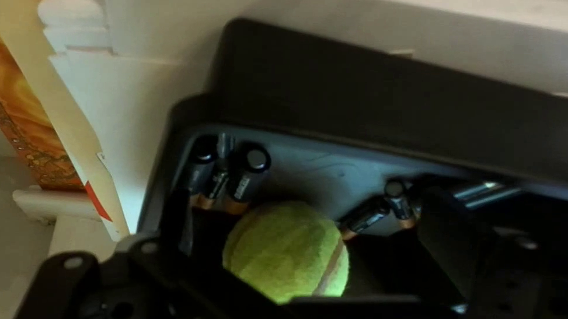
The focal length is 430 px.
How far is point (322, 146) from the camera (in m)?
0.104
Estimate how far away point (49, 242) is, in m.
0.403
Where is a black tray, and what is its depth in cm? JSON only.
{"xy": [364, 91], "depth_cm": 12.1}
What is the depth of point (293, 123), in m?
0.103
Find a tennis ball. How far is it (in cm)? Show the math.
Position in the image: (286, 251)
Opposite edges: (240, 218), (345, 289)
Size in the image = √((345 − 240)² + (289 − 218)²) = 127 px
Real size ≈ 6.0 cm
Distance = focal length × real size ÷ size in the image = 430 × 6.0 ÷ 127 = 20.3 cm
